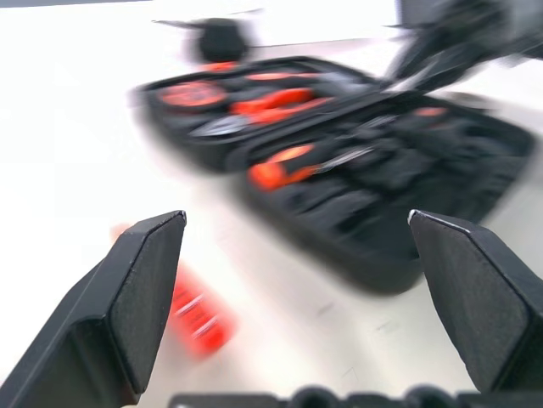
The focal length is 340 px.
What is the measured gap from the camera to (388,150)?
253mm

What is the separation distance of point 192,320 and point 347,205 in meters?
0.106

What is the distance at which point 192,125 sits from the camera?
0.833ft

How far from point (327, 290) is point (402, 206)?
8.6cm

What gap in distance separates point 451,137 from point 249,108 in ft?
0.563

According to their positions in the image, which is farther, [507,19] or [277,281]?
[507,19]

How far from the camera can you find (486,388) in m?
0.067

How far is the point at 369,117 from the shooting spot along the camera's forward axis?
307mm

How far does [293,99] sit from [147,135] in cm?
14.1

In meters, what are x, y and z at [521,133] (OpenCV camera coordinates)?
(0.217, -0.063, 0.286)

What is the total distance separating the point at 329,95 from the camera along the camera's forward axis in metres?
0.337

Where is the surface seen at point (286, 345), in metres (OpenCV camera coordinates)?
(0.006, 0.061, 0.145)

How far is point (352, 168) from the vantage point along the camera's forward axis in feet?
0.792

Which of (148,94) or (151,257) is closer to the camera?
(151,257)

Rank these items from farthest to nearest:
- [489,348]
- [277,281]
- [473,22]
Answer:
[473,22] > [277,281] > [489,348]

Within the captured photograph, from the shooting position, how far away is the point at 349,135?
0.268 metres

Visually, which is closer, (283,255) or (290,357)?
(290,357)

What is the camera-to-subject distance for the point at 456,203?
8.29 inches

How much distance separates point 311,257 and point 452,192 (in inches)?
4.62

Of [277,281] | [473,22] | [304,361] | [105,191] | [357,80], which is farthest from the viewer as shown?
[357,80]

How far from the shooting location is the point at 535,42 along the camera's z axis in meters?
0.264

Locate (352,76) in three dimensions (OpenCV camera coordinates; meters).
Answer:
(0.095, -0.151, 0.389)

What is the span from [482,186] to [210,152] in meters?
0.182
